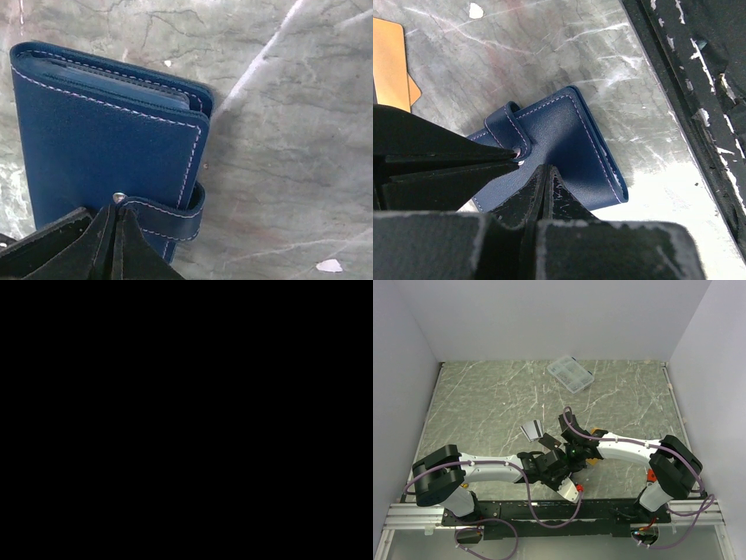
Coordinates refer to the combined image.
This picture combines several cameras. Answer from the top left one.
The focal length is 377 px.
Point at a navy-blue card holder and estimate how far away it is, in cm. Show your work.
Location: (104, 146)
Edge pixels: (20, 130), (197, 174)
Span in pixels = √((197 - 20)² + (174 - 130)²) = 182 px
Actual span ≈ 6.5 cm
Depth = focal length × actual span / span in pixels = 377 × 6.5 / 182 = 13.5 cm
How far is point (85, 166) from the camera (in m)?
0.140
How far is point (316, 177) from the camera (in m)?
0.132
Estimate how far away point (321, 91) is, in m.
0.112
